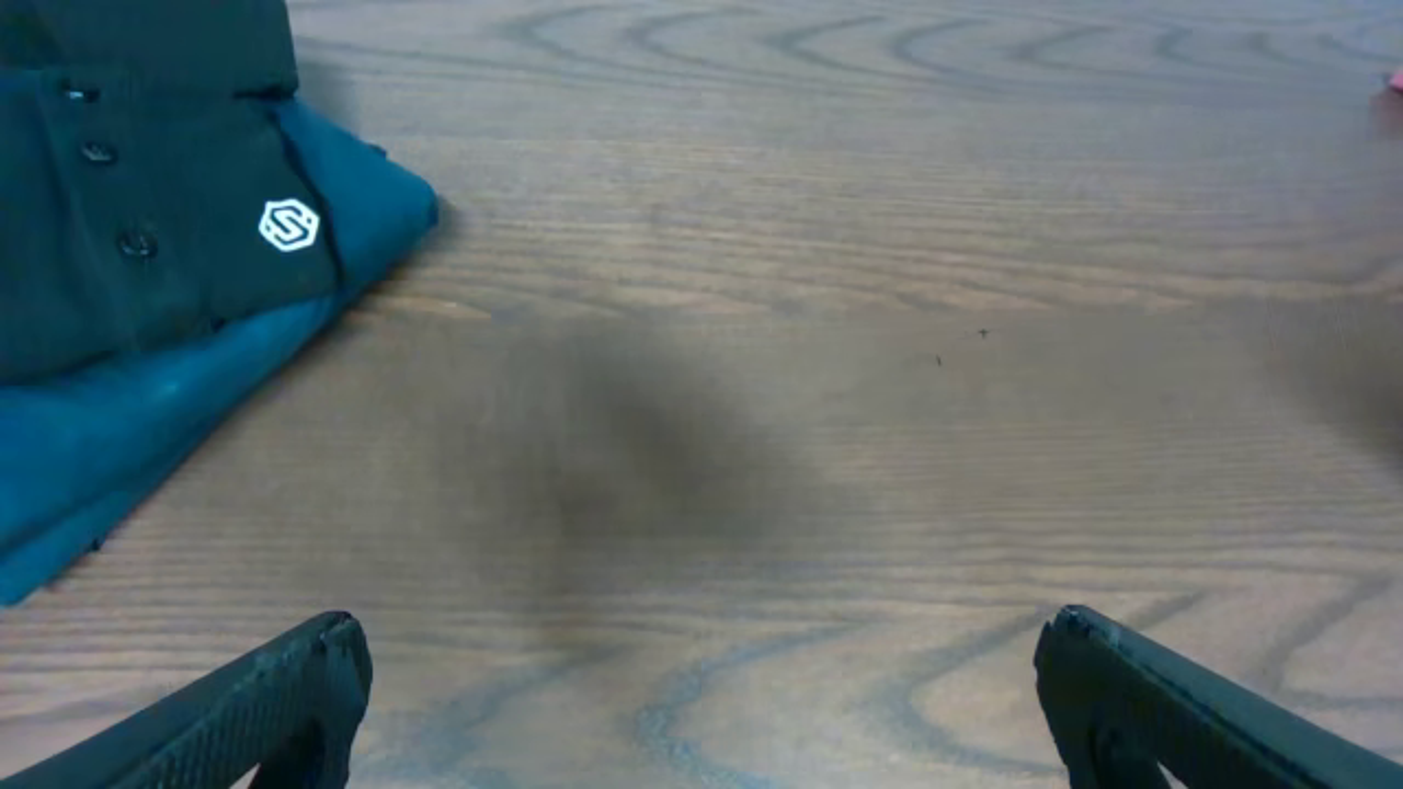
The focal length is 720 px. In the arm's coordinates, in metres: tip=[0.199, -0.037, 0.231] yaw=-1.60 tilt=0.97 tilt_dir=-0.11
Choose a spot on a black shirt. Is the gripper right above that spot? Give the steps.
Black shirt: at (163, 215)
Where the gripper would land: (632, 745)
Offset right in the image ≈ -0.206 m
Offset up in the image ≈ 0.185 m
Image right, in the arm's axes = (cos(yaw), sin(yaw)) = (cos(-1.60), sin(-1.60)) = (-0.029, -1.000)
Image up, in the arm's axes = (-sin(yaw), cos(yaw)) = (1.000, -0.029)
Move = offset right × image right + offset up × image up = -0.206 × (-0.029, -1.000) + 0.185 × (1.000, -0.029) = (0.191, 0.201) m
New position = tip + move = (0.199, -0.037) + (0.191, 0.201) = (0.390, 0.164) m
Distance to move = √(0.191² + 0.201²) = 0.277 m
Lined up (within 0.02 m)? 0.277 ≥ 0.02, so no
